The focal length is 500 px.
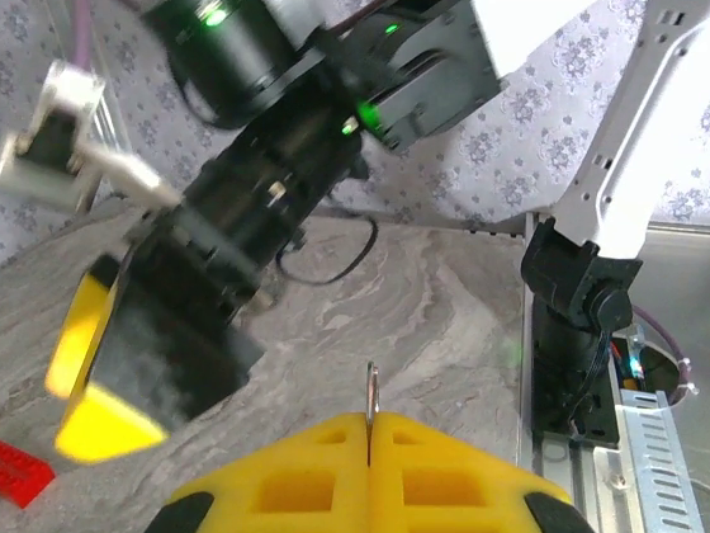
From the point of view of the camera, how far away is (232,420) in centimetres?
46.4

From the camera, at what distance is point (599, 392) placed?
1.484 feet

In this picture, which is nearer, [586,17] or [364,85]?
[364,85]

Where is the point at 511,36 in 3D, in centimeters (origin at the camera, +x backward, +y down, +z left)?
(-25.9, -12.2, -8.3)

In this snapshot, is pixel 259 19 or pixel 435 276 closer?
pixel 259 19

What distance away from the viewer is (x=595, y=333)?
0.429 m

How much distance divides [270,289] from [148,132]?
0.456 m

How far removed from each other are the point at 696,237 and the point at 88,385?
75.8 centimetres

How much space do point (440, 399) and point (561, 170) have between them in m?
0.415

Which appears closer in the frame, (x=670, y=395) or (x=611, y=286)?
(x=611, y=286)

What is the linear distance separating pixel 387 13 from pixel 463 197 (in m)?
0.529

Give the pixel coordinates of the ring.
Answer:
[372,392]

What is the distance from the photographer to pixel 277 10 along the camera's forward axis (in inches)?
8.44

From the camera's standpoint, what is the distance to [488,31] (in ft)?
0.824

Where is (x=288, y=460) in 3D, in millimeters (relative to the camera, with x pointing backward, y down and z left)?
(-73, 28, 10)

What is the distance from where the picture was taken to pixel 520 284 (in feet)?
1.993

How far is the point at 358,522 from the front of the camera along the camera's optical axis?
0.059m

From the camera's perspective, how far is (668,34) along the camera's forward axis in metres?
0.325
